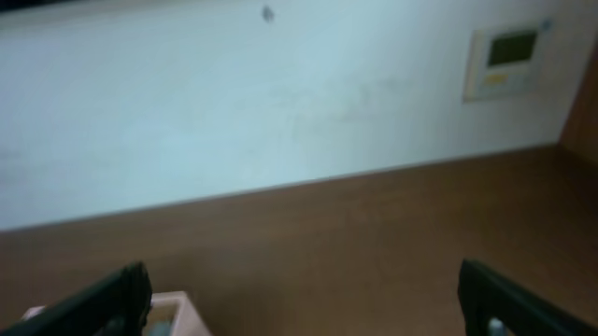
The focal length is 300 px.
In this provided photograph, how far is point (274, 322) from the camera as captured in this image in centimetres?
39.8

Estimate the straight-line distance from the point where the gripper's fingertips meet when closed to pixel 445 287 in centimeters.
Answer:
39.0

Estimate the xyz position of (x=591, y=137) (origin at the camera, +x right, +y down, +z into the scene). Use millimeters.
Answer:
(558, -55, 567)

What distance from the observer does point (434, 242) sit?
0.470m

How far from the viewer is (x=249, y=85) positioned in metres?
0.538

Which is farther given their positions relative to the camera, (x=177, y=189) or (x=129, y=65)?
(x=177, y=189)

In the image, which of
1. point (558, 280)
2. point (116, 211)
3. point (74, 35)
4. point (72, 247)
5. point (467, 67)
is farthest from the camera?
point (116, 211)

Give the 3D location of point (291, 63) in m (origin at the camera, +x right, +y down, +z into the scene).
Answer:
(-0.009, -0.180, 0.523)

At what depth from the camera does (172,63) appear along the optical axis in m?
0.509

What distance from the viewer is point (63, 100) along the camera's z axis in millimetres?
525

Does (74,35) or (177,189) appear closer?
(74,35)

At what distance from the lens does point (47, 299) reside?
19.07 inches

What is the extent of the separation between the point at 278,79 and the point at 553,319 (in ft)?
1.698

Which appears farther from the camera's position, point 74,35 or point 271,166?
point 271,166

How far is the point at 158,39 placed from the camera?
0.487 meters

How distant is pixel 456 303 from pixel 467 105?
1.240ft

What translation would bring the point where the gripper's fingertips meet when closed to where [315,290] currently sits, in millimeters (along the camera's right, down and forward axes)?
(27, 141, 334)

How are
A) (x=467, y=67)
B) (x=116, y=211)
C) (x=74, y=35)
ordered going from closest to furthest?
(x=74, y=35)
(x=467, y=67)
(x=116, y=211)

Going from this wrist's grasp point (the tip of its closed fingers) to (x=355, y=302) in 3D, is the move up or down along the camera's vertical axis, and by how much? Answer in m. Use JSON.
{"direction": "down", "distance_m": 0.148}

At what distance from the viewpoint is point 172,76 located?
519mm

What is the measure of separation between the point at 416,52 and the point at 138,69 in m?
0.476

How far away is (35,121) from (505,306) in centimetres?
71.1

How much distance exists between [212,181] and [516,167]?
61.1 cm

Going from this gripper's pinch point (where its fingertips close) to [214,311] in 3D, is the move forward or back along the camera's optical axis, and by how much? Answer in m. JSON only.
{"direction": "forward", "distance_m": 0.329}

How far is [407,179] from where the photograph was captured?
0.609m

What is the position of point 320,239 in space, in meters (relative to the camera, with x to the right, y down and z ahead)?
(0.041, 0.122, 0.509)

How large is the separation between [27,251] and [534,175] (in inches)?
38.98
